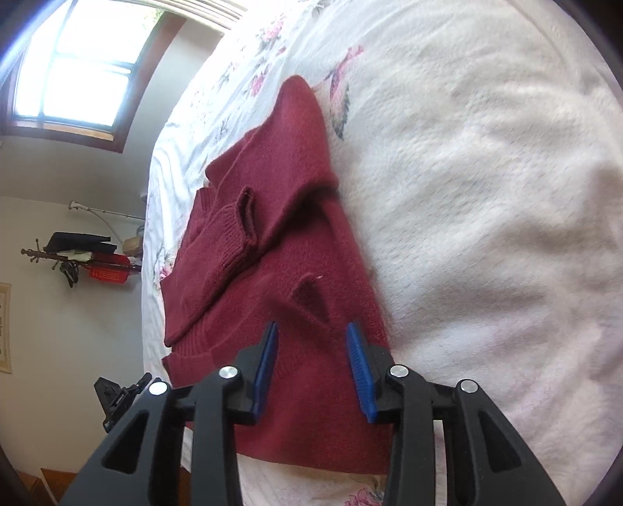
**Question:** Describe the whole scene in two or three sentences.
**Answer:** A dark red knitted garment lies partly folded on a white cover with pink flowers, and black gripper jaws with blue pads reach in from the bottom edge. In the background there is a pale wall with a wood-framed bright window and a rack holding various things. The room appears tilted on its side because of the camera angle.

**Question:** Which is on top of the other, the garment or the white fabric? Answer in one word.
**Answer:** Garment

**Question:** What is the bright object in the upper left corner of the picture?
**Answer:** It is a window with a brown wooden frame.

**Question:** Which one is more in the foreground, the bedspread near (486, 194) or pixel (313, 209)?
**Answer:** The bedspread near (486, 194) is closer.

